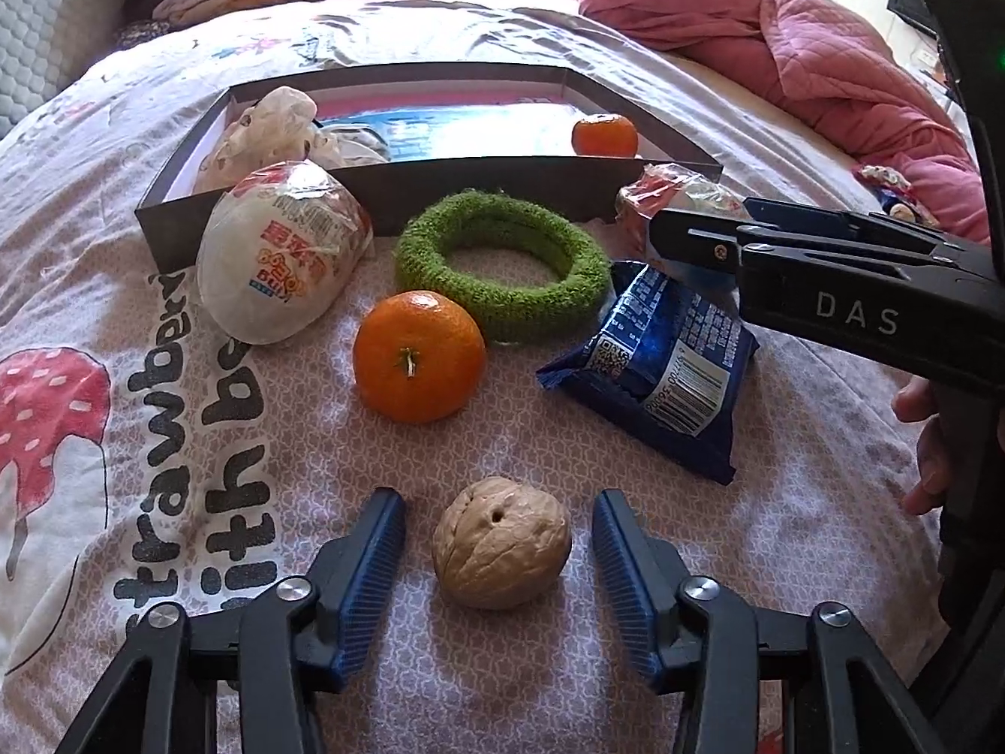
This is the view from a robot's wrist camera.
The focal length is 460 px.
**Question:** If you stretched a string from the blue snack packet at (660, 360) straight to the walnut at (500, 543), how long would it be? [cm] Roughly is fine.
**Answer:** 8

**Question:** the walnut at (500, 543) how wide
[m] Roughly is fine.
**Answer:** 0.03

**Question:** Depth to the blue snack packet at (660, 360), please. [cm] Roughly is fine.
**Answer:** 14

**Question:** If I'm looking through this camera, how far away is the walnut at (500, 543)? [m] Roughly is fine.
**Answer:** 0.09

